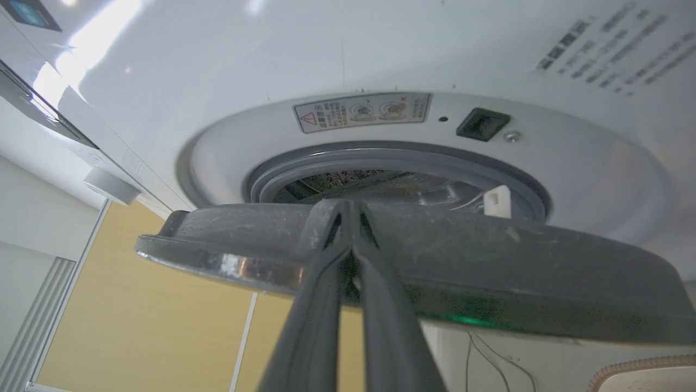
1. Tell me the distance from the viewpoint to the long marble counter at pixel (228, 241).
no long marble counter in view
